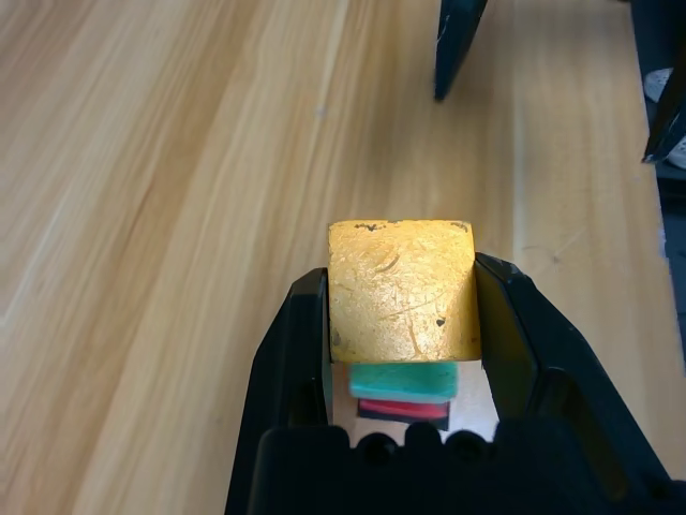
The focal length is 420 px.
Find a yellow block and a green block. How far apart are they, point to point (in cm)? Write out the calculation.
Yellow block: at (401, 276), depth ≈ 11.0 cm
Green block: at (430, 383), depth ≈ 15.7 cm
Difference in the image plane ≈ 4.6 cm
Depth difference = 15.7 - 11.0 = 4.7 cm
Distance = √(difference in the image plane² + depth difference²) = √(4.6² + 4.7²) = 6.6 cm
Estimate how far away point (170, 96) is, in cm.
32.7
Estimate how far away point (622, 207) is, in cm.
26.9
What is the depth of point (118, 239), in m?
0.279
